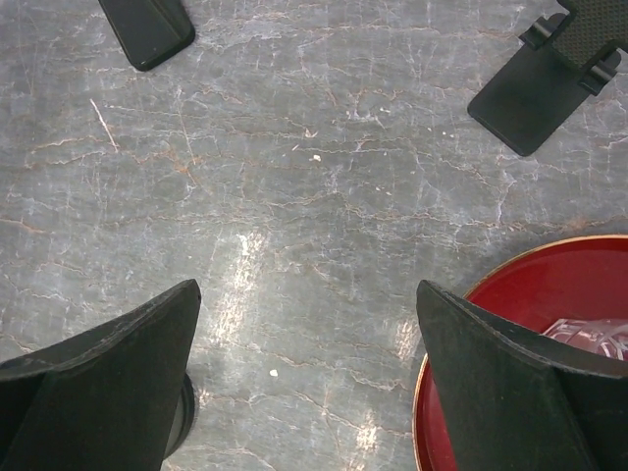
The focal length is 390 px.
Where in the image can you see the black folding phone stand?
(549, 74)
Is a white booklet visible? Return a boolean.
false
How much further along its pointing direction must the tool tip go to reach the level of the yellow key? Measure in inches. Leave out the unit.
no yellow key in view
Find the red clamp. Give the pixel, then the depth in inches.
red clamp not found
